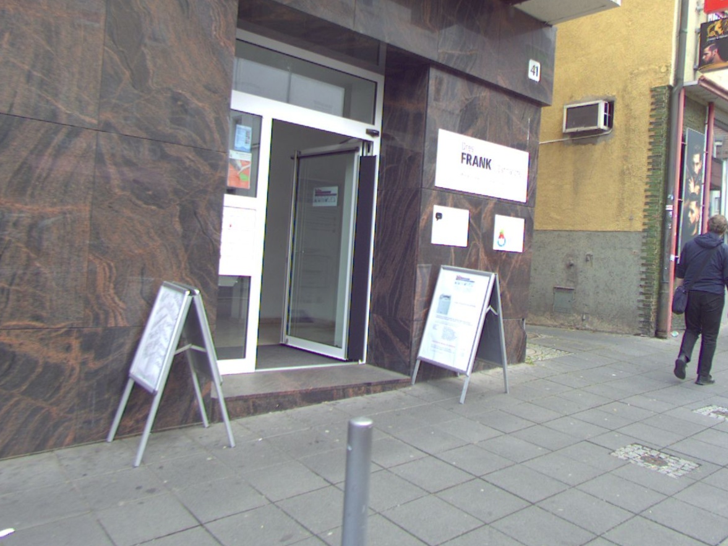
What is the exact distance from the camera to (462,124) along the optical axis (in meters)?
5.92

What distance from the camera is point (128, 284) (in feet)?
13.3

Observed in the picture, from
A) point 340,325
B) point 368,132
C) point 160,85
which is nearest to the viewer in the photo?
point 160,85

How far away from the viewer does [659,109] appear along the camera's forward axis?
8.78 meters

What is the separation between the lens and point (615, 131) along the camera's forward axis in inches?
367

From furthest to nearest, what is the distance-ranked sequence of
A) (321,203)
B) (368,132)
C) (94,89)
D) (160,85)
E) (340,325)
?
(321,203) → (340,325) → (368,132) → (160,85) → (94,89)

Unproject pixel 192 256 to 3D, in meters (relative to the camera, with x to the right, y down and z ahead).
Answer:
(-1.19, -0.12, 4.27)

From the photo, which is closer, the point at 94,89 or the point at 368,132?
the point at 94,89

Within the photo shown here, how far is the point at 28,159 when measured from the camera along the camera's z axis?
3613mm

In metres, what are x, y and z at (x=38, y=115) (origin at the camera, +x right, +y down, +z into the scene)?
(-1.93, -0.90, 3.62)

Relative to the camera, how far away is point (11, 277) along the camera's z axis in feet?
11.8

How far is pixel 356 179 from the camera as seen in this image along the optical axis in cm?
624

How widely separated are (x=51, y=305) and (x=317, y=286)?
5.59 meters

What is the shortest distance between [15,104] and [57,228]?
0.72m

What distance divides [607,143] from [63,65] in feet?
26.4

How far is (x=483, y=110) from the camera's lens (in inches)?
244

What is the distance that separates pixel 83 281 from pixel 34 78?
1193 millimetres

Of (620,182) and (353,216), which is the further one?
(620,182)

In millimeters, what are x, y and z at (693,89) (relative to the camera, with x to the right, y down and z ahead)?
(4911, -2623, 9006)

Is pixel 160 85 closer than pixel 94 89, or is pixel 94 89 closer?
pixel 94 89

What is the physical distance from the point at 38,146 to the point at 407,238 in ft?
10.7

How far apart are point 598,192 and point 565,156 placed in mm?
853

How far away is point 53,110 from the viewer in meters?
3.67
